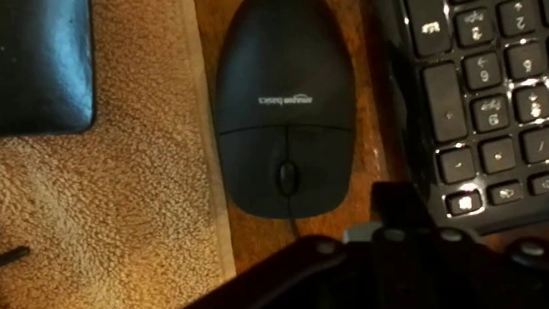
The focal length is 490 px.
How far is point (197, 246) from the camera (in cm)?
23.9
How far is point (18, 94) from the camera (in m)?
0.199
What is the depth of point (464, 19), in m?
0.208
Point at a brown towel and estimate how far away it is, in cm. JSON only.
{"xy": [103, 196], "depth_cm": 23.0}
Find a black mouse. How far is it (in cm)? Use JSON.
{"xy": [285, 81], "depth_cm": 20.0}
